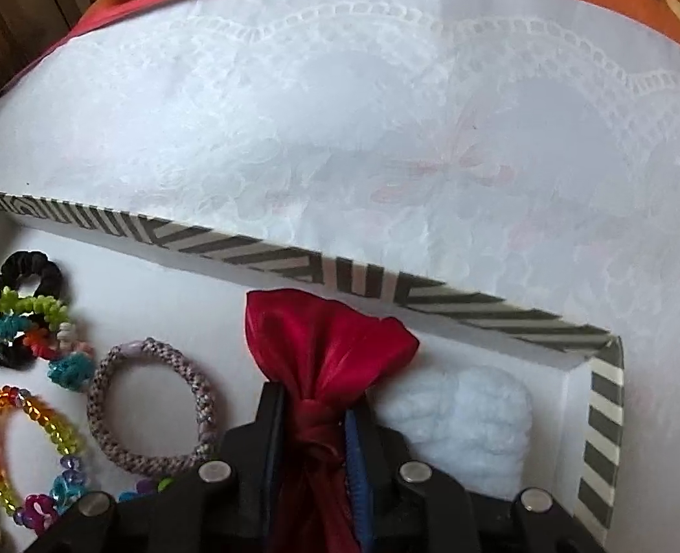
(1) How far off is the spot at pixel (254, 203) from the striped tray at pixel (601, 421)? A rough figure will do.
Solution: 166 millimeters
(2) What distance is the bench at pixel (390, 123) from the camera at? A rough figure will do.
Solution: 169 millimeters
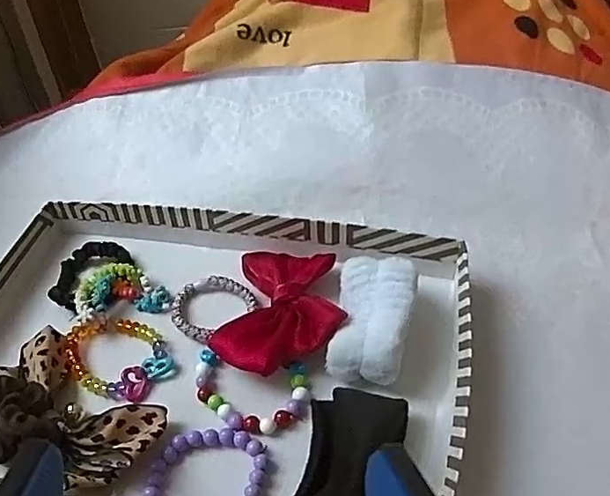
(3) How far off is the red bow at pixel (279, 316) from the striped-rim tray at pixel (461, 343)? A rough figure will do.
Solution: 112 millimeters
(4) What distance is the black clip at pixel (341, 492) from the camera at? A rough figure will do.
Solution: 228 millimeters
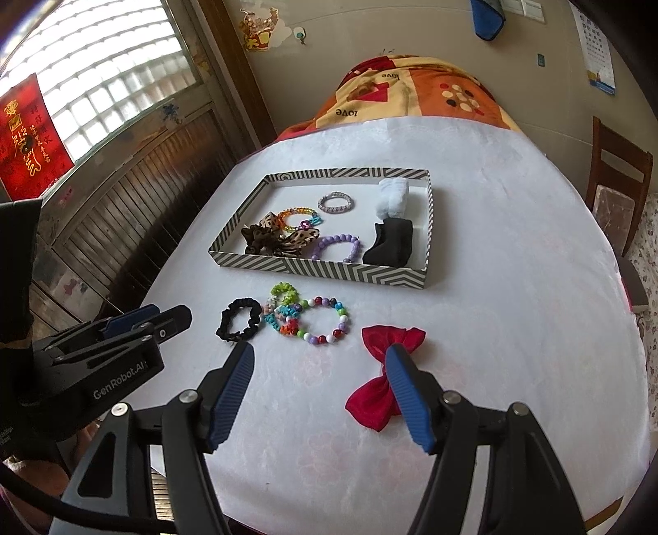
(5) How far off is the striped tray at pixel (316, 270) from the black scrunchie at pixel (239, 322)? A rough figure will do.
Solution: 124 millimeters
(6) What distance is the striped tray at pixel (316, 270) from the camera at? A rough figure will do.
Solution: 320 millimeters
